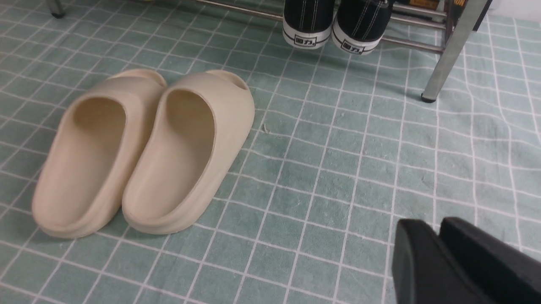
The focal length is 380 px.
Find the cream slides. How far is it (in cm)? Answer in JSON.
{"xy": [139, 147], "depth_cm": 45.8}
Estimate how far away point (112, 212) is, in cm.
43.2
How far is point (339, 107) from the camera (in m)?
0.567
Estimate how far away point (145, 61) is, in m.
0.614
